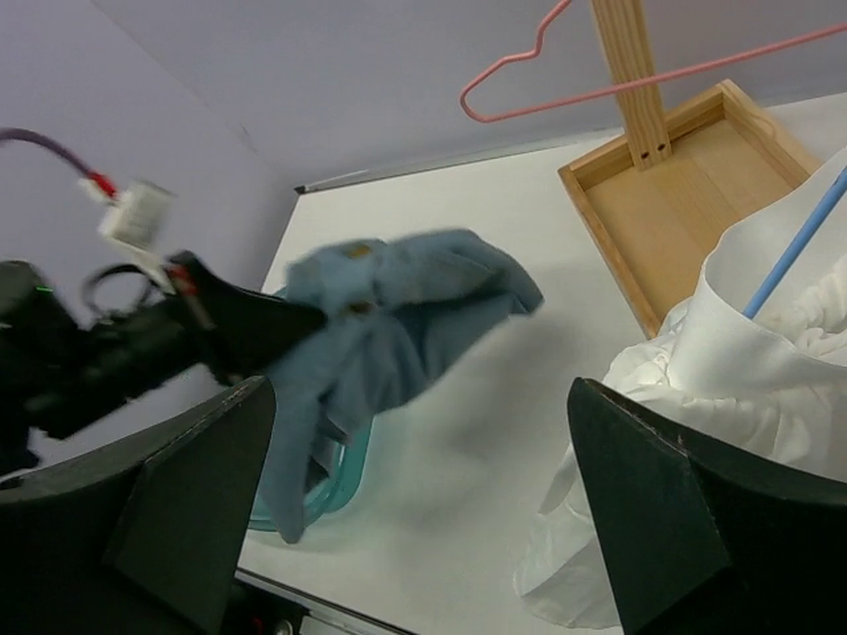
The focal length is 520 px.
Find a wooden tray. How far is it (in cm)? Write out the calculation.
Pixel: (657, 218)
Endpoints: (604, 256), (753, 102)
Apparent span = √((753 − 604)² + (256 − 102)²) = 214 px
Real span ≈ 26.0 cm
Depth = focal length × real span ÷ apparent span = 520 × 26.0 ÷ 214 = 63.2 cm
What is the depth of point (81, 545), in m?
0.068
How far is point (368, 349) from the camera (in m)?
0.453
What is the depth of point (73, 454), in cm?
78.3
